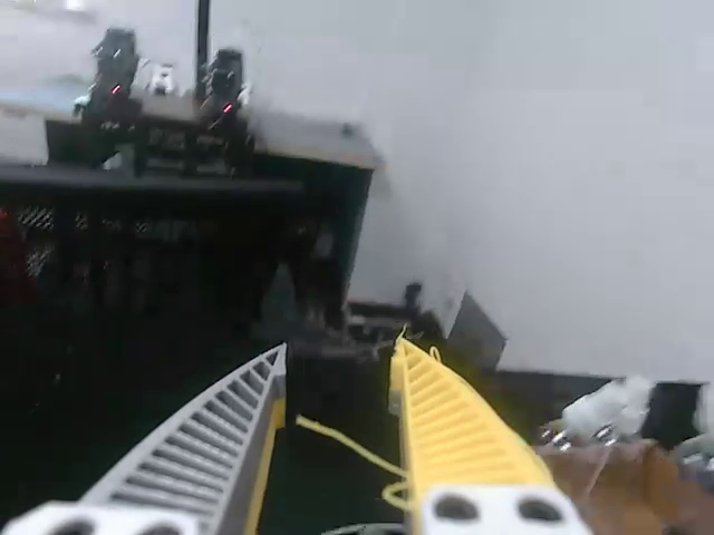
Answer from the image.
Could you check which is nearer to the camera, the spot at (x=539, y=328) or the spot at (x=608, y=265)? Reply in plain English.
Looking at the spot at (x=539, y=328) and the spot at (x=608, y=265), the camera sits closer to the spot at (x=608, y=265).
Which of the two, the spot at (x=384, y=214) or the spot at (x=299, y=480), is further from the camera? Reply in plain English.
Between the spot at (x=384, y=214) and the spot at (x=299, y=480), the one lying at greater depth is the spot at (x=384, y=214).
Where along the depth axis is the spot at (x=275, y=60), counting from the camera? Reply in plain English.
The camera's distance to the spot at (x=275, y=60) comes out to 198.9 cm.
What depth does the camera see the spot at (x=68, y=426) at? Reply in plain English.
The range from the camera to the spot at (x=68, y=426) is 39.8 cm.
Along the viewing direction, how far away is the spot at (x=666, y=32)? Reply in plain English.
Along the camera's viewing axis, the spot at (x=666, y=32) is 101.6 cm out.
